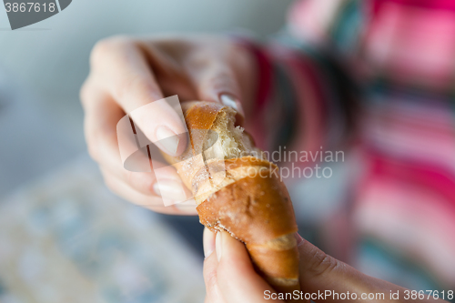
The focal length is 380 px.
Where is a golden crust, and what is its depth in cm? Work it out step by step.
Pixel: (242, 200)
Edge pixels: (182, 104), (298, 289)
Apparent span = √((298 - 182)² + (289 - 104)²) = 218 px
Real span ≈ 12.0 cm
Distance from the camera = focal length × real span / apparent span = 380 × 12.0 / 218 = 20.9 cm
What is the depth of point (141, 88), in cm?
26.0
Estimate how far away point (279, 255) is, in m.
0.20
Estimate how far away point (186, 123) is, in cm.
24.1
